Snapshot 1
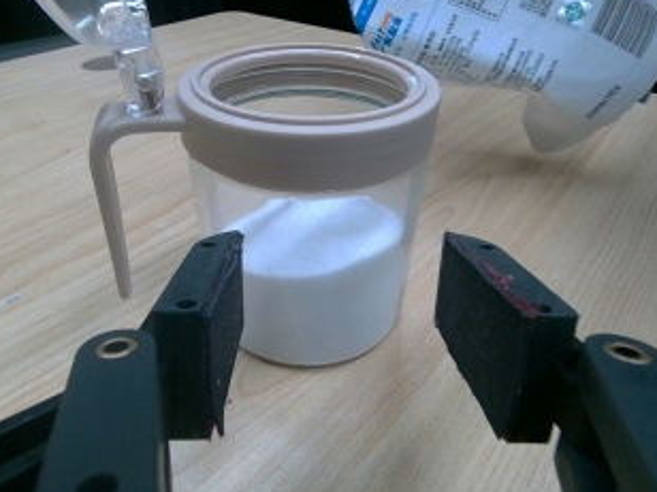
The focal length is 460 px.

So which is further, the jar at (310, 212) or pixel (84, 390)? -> the jar at (310, 212)
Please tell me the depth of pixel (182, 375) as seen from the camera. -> 7.4 centimeters
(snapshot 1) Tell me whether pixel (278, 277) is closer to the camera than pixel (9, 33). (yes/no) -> yes
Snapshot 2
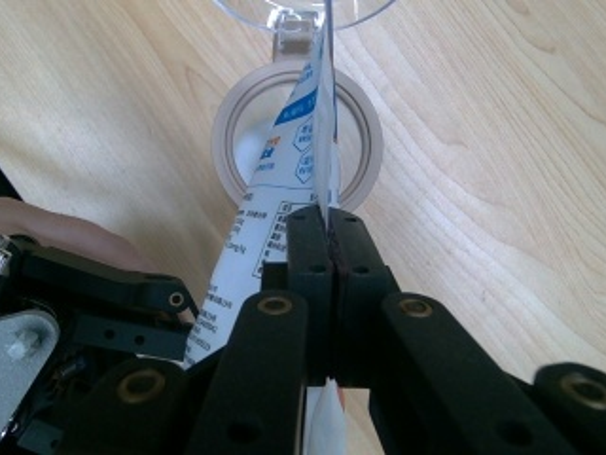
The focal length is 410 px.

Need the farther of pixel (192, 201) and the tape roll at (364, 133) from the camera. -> pixel (192, 201)
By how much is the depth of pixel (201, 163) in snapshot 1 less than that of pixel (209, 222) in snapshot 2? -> 14.5 centimeters
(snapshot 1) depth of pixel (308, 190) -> 12.1 centimeters
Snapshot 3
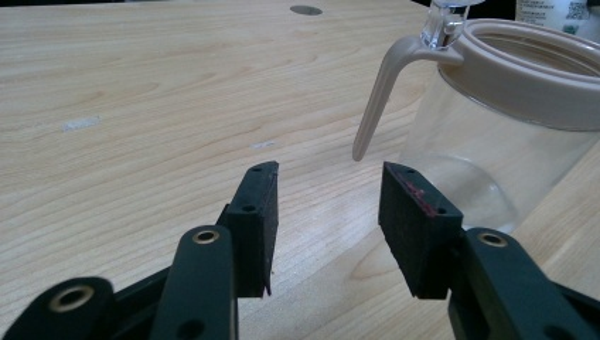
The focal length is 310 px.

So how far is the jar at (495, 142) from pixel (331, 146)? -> 10.7 centimeters
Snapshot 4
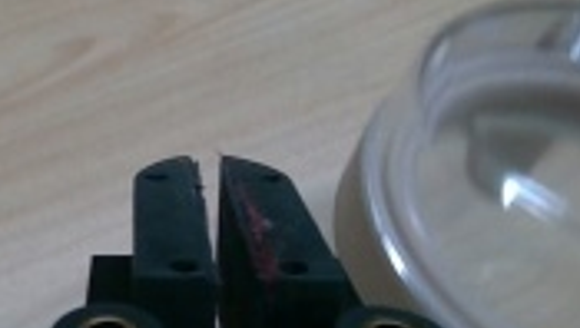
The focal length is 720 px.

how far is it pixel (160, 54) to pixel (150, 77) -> 1.4 centimeters
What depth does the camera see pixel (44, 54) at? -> 25.7 centimeters
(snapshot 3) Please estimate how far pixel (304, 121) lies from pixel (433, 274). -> 18.0 centimeters
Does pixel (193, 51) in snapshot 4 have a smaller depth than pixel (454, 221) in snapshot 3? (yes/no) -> no
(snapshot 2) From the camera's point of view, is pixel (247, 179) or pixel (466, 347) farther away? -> pixel (247, 179)
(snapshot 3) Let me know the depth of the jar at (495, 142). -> 13.5 centimeters
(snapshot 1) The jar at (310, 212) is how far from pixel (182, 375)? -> 6.5 centimeters
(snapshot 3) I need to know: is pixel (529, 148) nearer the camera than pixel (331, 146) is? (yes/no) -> yes
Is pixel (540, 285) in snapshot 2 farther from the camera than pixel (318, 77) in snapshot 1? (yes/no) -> yes
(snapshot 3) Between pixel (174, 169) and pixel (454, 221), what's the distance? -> 16.3 centimeters
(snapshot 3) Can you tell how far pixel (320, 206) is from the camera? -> 17.8 centimeters
